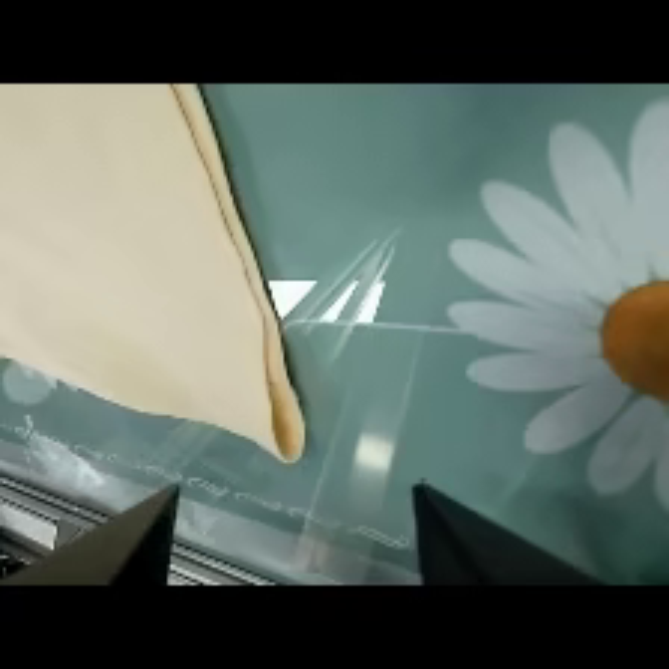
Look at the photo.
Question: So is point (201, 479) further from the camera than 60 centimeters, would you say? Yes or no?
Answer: No

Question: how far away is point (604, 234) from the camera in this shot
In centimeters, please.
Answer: 15.3

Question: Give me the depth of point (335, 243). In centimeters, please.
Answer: 19.9

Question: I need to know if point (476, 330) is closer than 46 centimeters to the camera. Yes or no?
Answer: Yes

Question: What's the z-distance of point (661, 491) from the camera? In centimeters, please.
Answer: 19.0

